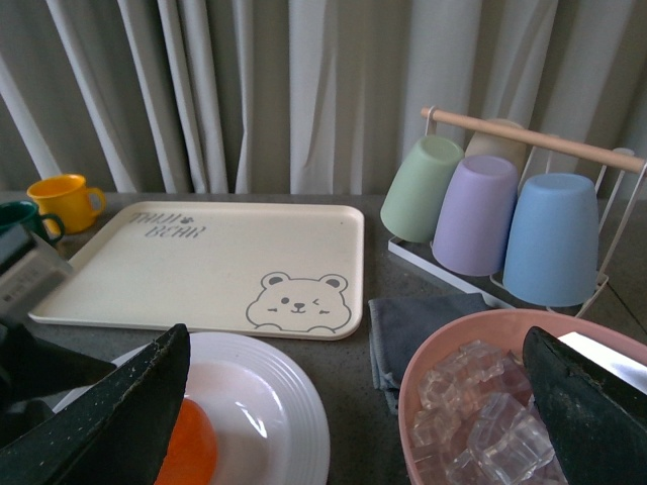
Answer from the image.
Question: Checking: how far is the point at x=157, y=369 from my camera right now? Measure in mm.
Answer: Somewhere near 81 mm.

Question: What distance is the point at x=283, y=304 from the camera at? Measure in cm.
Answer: Its depth is about 44.8 cm.

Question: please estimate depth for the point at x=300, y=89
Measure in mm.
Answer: Around 562 mm.

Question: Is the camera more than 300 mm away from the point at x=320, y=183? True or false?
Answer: True

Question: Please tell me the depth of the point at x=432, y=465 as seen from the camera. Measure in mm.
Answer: Somewhere near 229 mm.

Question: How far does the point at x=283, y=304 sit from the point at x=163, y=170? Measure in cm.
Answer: roughly 37.4 cm

